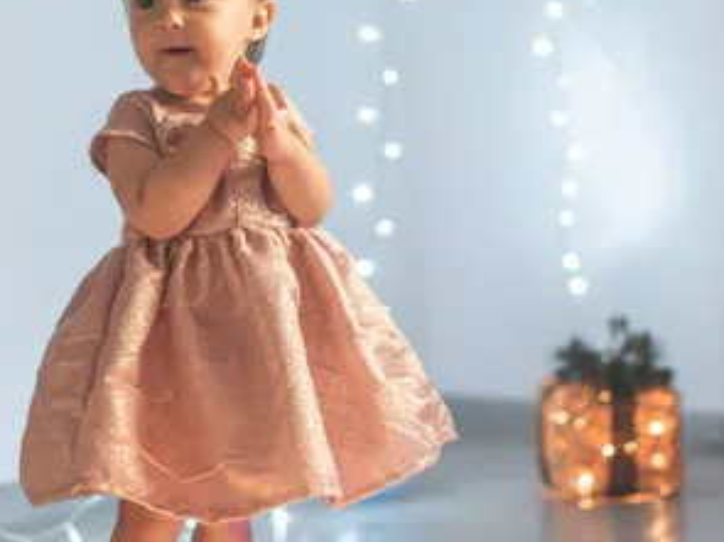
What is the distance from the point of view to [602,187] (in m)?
4.30

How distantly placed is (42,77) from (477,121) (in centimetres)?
108

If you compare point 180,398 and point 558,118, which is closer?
point 180,398

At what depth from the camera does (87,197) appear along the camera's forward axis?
3.73 meters

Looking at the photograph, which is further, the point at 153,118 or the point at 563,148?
the point at 563,148

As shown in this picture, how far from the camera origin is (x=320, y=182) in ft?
8.34

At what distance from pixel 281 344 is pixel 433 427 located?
25 centimetres

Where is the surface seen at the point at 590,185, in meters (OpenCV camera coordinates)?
(0.42, -0.16, 4.31)

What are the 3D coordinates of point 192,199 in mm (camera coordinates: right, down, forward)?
(-177, -74, 2430)

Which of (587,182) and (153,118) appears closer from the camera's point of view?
(153,118)

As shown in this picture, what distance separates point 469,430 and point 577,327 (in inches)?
11.8

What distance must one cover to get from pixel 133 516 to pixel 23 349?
45.6 inches

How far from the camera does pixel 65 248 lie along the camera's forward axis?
3.69m

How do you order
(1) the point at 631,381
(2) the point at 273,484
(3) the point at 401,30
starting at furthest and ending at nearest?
1. (3) the point at 401,30
2. (1) the point at 631,381
3. (2) the point at 273,484

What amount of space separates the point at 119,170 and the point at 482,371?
2030mm

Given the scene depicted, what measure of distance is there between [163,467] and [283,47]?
183 cm

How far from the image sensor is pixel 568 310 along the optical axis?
14.2 feet

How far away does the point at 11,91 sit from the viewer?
356 centimetres

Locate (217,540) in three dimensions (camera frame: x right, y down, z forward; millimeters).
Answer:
(-164, 306, 2644)

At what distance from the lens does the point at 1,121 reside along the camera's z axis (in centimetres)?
355

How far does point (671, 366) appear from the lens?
4231 mm

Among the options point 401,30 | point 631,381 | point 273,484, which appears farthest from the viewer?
point 401,30

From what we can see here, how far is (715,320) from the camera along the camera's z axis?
13.7ft
